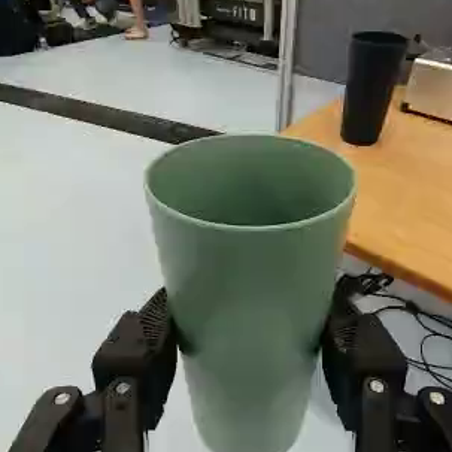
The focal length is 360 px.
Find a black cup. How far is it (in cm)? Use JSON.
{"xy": [370, 90], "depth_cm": 56.3}
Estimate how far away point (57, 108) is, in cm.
250.0
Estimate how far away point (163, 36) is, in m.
4.091
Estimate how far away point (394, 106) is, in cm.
76.4
